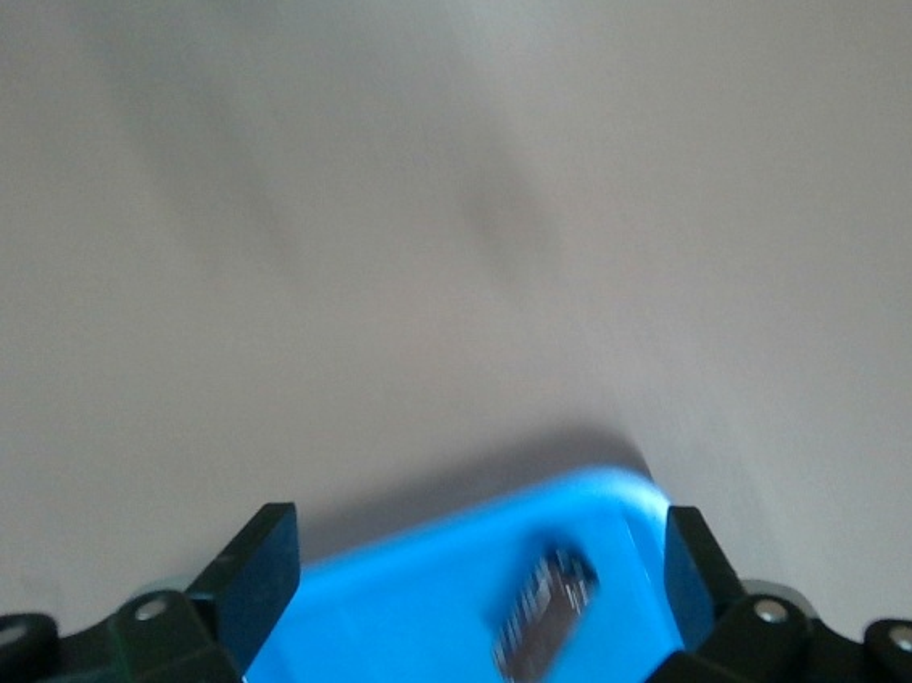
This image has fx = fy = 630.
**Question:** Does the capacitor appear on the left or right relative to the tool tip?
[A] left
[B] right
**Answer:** [B]

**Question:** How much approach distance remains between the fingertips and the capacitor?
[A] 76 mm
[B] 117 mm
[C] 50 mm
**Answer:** [B]

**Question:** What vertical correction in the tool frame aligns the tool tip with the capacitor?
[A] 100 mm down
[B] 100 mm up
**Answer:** [A]

